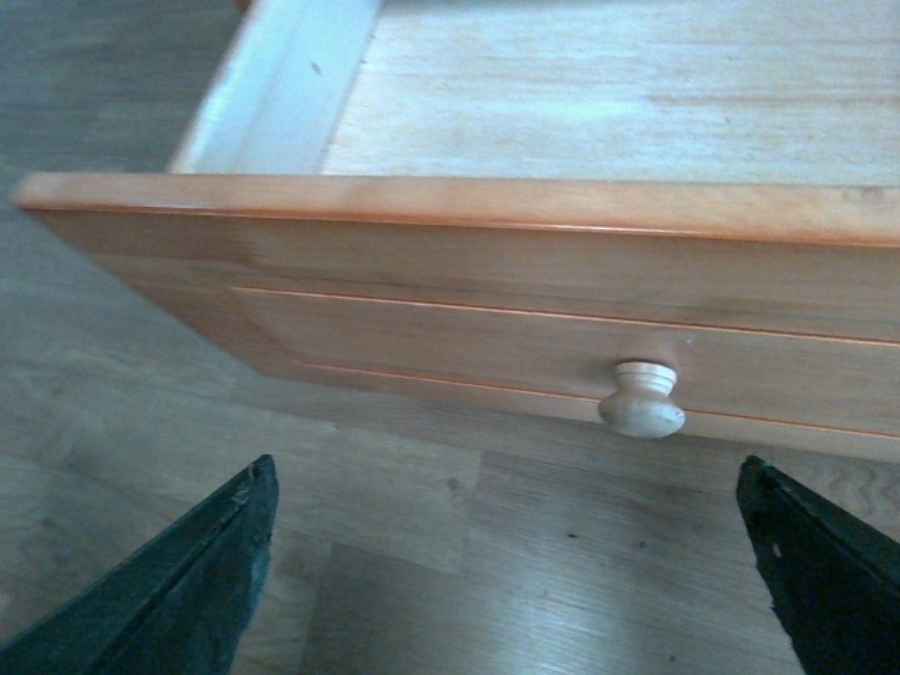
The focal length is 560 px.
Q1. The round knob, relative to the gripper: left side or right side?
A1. right

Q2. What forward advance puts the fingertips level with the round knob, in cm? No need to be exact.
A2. 6 centimeters

